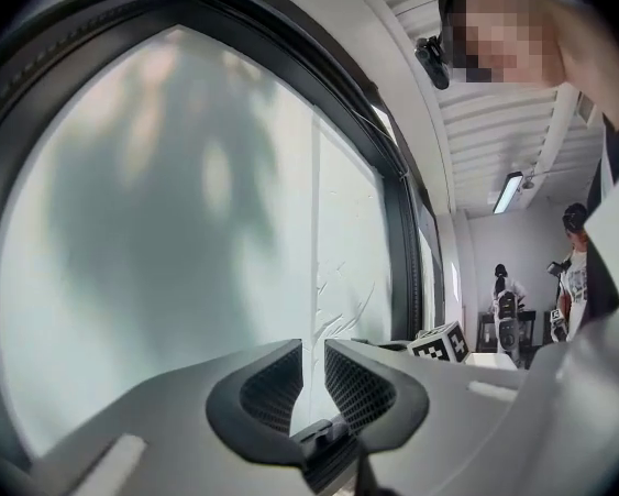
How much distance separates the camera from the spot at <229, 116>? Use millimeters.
about 196 mm

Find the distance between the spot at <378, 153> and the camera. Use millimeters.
about 503 mm

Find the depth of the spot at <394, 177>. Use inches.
about 23.8 in

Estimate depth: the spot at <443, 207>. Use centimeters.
about 242.0 cm

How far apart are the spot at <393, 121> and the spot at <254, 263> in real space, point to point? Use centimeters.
about 160.9 cm

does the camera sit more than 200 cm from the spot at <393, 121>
no

